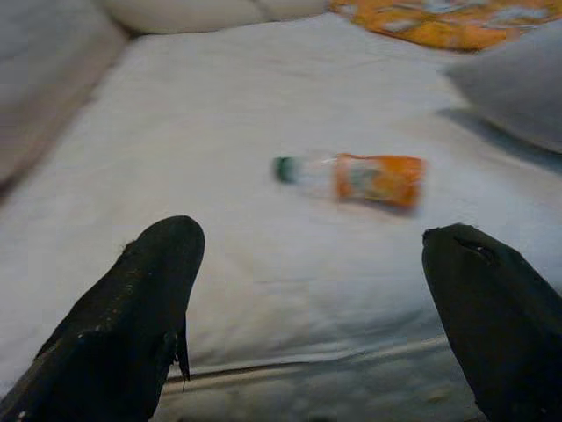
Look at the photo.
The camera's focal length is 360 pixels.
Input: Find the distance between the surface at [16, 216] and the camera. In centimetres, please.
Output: 47
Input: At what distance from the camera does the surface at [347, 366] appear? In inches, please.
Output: 15
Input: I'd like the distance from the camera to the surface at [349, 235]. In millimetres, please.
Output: 404
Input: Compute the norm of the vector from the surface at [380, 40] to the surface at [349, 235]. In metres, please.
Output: 0.74
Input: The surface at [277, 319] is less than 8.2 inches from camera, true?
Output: No
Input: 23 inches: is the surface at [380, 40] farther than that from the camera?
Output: Yes
